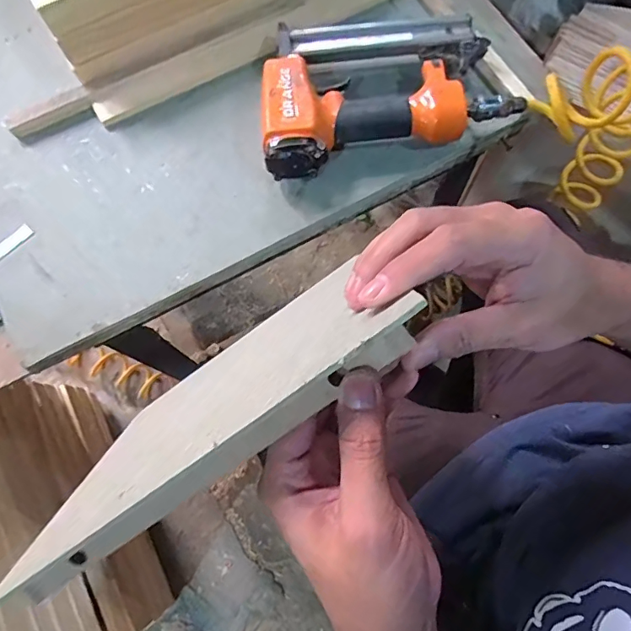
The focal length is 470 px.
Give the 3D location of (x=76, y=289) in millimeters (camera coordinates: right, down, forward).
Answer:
(-234, -25, 464)

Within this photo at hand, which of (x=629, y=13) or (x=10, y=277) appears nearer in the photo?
(x=10, y=277)

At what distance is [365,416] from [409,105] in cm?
37.2

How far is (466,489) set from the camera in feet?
1.342

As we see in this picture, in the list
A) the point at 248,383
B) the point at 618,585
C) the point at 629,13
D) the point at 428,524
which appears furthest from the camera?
the point at 629,13

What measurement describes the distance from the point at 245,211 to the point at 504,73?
1.002 feet

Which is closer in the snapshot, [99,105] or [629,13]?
[99,105]

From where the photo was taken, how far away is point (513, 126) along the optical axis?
505 mm

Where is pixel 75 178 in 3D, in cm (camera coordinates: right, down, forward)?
(-25.0, -14.3, 49.9)

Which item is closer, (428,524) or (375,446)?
(375,446)

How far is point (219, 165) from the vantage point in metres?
0.495

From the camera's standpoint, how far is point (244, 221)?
0.477m

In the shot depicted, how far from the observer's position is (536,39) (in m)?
0.713

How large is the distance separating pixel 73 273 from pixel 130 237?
65 millimetres

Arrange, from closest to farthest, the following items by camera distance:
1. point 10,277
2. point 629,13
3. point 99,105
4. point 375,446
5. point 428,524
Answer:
point 375,446
point 428,524
point 10,277
point 99,105
point 629,13

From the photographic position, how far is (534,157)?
68.1 centimetres

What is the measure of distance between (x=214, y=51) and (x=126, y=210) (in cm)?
19.9

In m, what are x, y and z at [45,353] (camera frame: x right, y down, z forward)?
(-0.253, 0.036, 0.444)

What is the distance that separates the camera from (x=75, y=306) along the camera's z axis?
458mm

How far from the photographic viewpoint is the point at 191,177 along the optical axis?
1.624ft

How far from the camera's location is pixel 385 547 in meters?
0.170

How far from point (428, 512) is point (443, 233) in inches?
11.46

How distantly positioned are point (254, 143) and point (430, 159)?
0.185m
